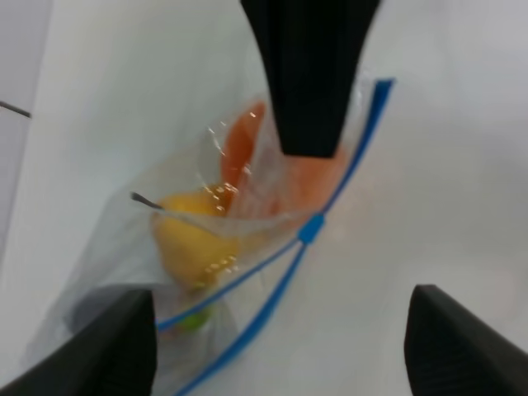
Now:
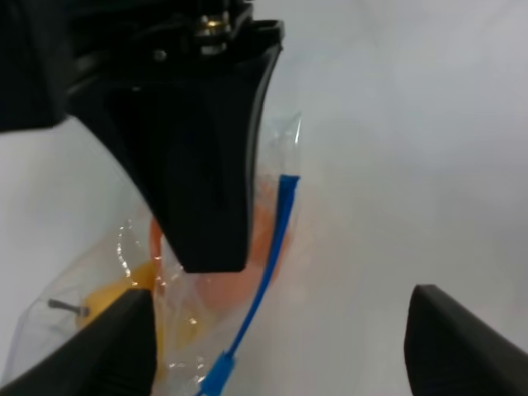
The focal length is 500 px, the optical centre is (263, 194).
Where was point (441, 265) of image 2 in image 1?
[481, 213]
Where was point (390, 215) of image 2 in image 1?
[439, 167]
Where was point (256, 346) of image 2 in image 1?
[296, 271]
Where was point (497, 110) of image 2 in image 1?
out of view
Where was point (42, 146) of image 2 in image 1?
[115, 75]
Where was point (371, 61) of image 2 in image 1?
[441, 29]
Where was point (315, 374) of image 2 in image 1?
[349, 298]
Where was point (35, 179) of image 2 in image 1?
[105, 104]
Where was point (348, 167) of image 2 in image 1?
[406, 122]
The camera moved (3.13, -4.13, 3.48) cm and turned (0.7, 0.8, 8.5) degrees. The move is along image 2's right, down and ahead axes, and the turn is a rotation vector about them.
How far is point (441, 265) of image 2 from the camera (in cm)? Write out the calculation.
Same point in image 1: (481, 213)
Lens distortion: small
Without the rotation = (481, 213) rotated by (-0.7, -0.8, -8.5) degrees = (474, 187)
Shift in y = 187 − 265 = -78 px
Pixels from centre = 187 − 194 = -7 px
Depth = (focal length × move down − pixels from centre × move ahead) ÷ shift = (500 × (-4.13) − (-7) × 3.48) ÷ (-78) = (-2065 − (-24.36)) ÷ (-78) = -2040.64 ÷ (-78) = 26.2 cm
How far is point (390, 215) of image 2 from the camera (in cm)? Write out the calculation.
Same point in image 1: (439, 167)
Lens distortion: small
Without the rotation = (439, 167) rotated by (-0.7, -0.8, -8.5) degrees = (426, 148)
Shift in y = 148 − 215 = -67 px
Pixels from centre = 148 − 194 = -46 px
Depth = (focal length × move down − pixels from centre × move ahead) ÷ shift = (500 × (-4.13) − (-46) × 3.48) ÷ (-67) = (-2065 − (-160.08)) ÷ (-67) = -1904.92 ÷ (-67) = 28.4 cm
